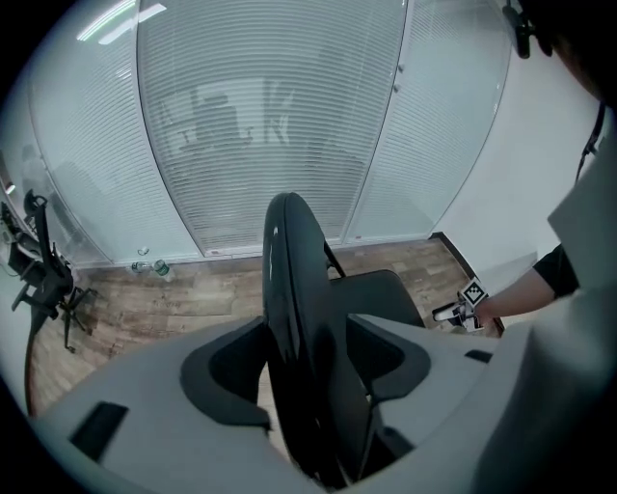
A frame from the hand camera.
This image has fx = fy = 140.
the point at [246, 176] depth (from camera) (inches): 26.5
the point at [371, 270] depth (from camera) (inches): 43.5
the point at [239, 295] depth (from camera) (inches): 35.2
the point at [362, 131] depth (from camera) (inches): 23.5
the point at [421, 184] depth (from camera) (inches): 34.8
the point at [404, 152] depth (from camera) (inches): 27.1
